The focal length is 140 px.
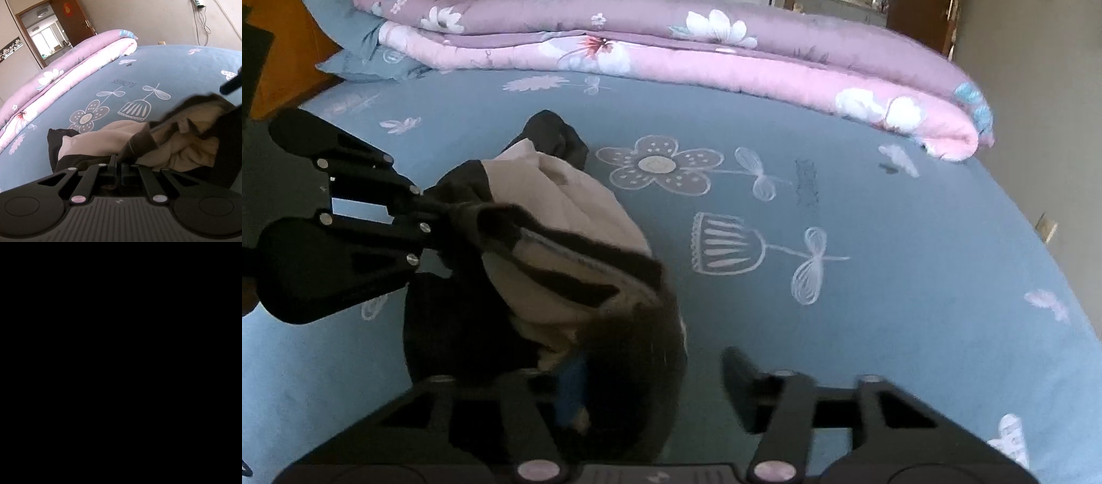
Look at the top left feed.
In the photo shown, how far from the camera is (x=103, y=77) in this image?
0.707 m

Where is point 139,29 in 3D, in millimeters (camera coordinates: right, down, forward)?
(228, -1147, 1460)

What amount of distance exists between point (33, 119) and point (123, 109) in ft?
1.923

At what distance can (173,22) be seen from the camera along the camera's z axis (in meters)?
1.073

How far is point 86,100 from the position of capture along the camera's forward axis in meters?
0.587

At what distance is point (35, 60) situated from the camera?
5.781ft

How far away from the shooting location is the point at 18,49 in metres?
1.503

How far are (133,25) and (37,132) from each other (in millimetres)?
1652

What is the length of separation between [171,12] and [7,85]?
240.5 centimetres

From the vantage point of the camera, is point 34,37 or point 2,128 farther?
point 34,37

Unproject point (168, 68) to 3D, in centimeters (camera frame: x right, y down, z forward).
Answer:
(19.9, -22.1, 53.4)

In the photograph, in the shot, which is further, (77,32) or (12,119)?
(77,32)

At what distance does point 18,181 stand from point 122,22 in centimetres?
199.1

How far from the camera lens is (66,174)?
3.14 inches

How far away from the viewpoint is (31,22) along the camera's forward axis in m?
2.576

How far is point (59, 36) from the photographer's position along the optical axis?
136.53 inches

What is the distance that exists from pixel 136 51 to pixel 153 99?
2.052ft

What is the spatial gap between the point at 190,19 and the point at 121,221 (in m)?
1.474

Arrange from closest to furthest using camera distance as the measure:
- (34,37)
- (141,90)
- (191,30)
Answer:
(141,90), (191,30), (34,37)

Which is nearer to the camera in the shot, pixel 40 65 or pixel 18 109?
pixel 18 109

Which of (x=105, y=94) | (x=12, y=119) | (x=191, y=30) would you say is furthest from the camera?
(x=191, y=30)

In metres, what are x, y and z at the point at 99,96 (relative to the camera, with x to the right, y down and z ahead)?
(-0.088, -0.104, 0.564)

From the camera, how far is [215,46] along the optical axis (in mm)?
917
